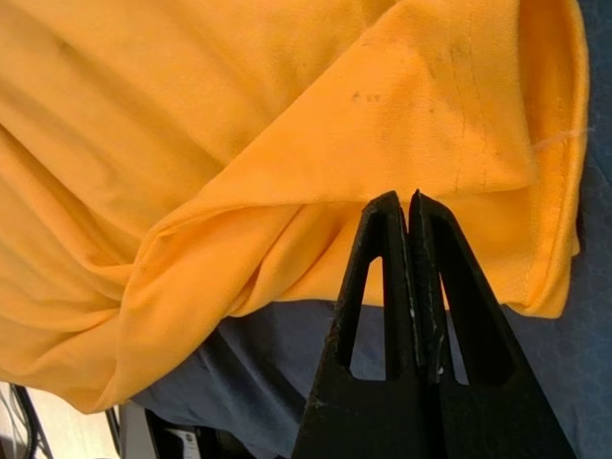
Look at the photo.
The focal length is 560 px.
> What's the camera-distance offset of pixel column 88, row 247 beyond pixel column 508, row 162? Answer in a sentence.
The extra depth of pixel column 88, row 247 over pixel column 508, row 162 is 11.6 cm.
> What's the camera-distance offset of pixel column 186, row 50 beyond pixel column 512, row 220? Answer in a sentence.
The extra depth of pixel column 186, row 50 over pixel column 512, row 220 is 5.1 cm.
> What's the camera-distance offset of pixel column 273, row 25 beyond pixel column 442, row 92? Answer in a sentence.
The extra depth of pixel column 273, row 25 over pixel column 442, row 92 is 4.4 cm.
> Please tell me the depth of pixel column 122, row 426 as seen from the camera. Answer in a sentence.
Relative to the camera, pixel column 122, row 426 sits at a depth of 87.6 cm.
> I want to know how far pixel column 88, row 247 is from pixel column 442, row 92. Answer in a sentence.
The estimated distance from pixel column 442, row 92 to pixel column 88, row 247 is 17.8 cm.
